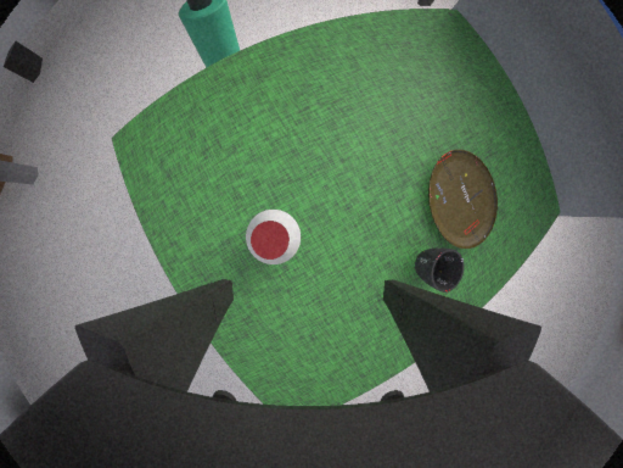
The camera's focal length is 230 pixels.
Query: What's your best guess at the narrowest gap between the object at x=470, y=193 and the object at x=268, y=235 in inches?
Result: 7.2
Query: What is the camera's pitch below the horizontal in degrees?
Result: 84
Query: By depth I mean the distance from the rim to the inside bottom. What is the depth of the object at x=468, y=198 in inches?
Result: 0.4
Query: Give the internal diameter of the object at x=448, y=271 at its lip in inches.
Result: 1.9
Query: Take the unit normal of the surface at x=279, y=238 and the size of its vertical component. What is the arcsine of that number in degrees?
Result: 90
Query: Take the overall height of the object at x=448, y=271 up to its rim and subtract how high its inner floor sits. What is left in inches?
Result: 2.0
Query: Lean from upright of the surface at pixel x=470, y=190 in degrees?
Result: 90
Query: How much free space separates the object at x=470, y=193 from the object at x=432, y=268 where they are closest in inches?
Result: 0.8
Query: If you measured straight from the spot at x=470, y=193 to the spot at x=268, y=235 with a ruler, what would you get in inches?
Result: 12.6
